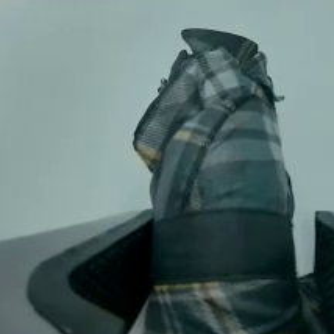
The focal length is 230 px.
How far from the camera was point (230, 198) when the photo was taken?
82 mm

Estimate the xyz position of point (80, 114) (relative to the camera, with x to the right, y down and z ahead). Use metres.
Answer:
(-0.065, -0.035, 0.175)

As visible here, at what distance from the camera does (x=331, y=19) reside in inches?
8.91

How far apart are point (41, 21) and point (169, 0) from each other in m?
0.183

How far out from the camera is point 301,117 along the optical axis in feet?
0.488

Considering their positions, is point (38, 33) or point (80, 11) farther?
point (80, 11)

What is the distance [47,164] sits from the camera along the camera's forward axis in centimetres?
15.5

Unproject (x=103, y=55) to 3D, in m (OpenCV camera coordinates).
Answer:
(-0.065, -0.102, 0.214)

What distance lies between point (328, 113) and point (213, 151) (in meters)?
0.125

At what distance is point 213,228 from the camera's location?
83 mm

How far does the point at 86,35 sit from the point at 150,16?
0.269 feet

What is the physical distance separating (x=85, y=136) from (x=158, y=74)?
3.09 inches

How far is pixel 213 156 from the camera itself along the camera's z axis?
0.281ft

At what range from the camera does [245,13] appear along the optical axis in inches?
9.74

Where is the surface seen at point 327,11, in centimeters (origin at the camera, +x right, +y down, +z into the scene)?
(23.1, -22.1, 24.0)

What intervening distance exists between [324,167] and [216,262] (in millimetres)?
95

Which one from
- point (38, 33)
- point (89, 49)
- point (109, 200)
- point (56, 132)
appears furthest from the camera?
point (38, 33)

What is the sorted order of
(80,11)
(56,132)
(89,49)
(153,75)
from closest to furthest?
1. (56,132)
2. (153,75)
3. (89,49)
4. (80,11)

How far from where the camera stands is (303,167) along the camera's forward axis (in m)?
0.130

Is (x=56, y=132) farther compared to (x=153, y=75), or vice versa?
(x=153, y=75)

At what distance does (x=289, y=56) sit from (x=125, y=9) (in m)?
0.226

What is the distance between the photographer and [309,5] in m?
0.254

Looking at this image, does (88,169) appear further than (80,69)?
No
